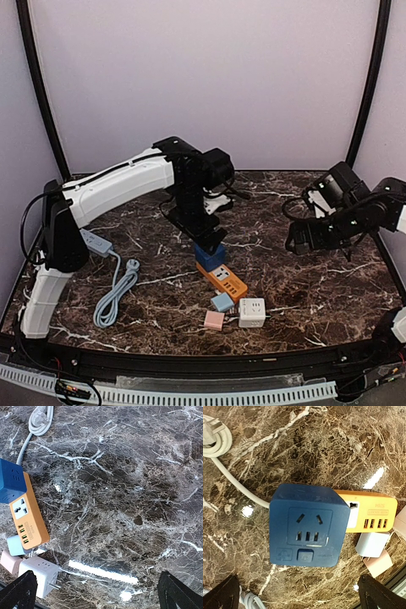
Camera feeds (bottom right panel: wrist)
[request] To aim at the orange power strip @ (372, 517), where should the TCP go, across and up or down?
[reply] Move 0.094 metres to the right and 0.008 metres up to align with the orange power strip @ (372, 517).
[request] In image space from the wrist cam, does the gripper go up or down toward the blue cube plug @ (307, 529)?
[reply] Shift up.
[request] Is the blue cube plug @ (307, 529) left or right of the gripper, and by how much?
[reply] It comes to 0.005 metres to the right.
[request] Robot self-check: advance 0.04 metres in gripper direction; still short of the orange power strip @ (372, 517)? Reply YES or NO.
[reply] YES
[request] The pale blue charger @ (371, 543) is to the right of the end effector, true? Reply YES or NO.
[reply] YES
